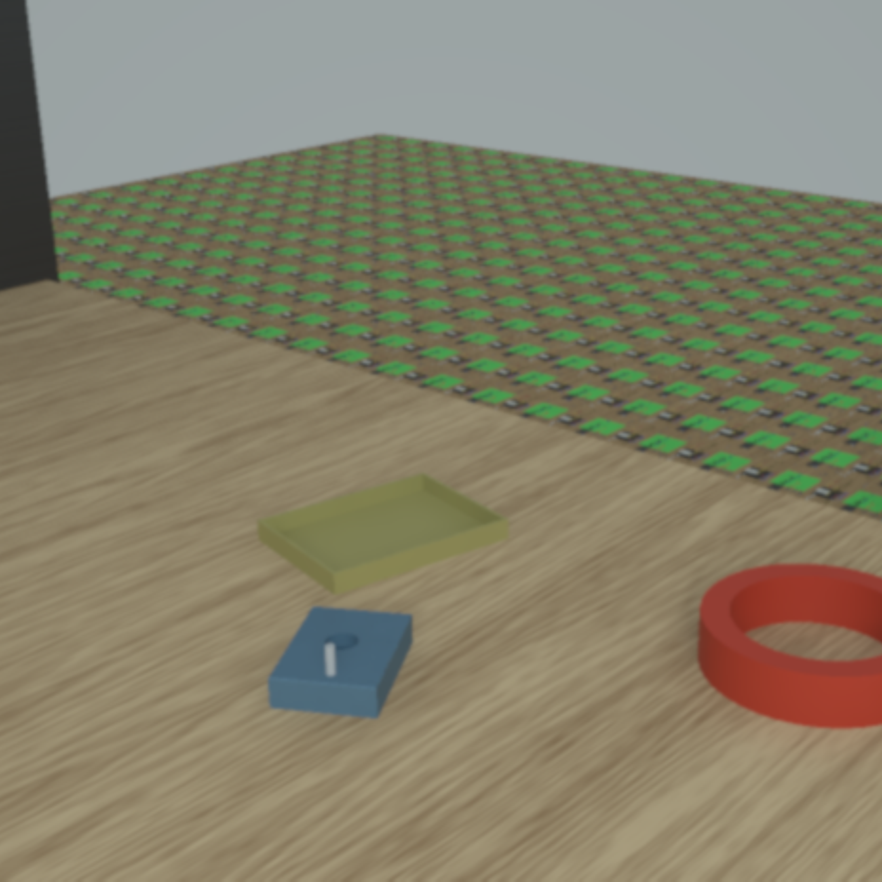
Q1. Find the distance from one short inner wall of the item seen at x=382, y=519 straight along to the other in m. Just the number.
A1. 0.102

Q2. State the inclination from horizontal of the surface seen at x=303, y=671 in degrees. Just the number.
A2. 2

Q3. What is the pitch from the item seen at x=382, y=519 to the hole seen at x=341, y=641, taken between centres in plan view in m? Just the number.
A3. 0.134

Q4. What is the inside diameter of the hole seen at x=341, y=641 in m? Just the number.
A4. 0.015

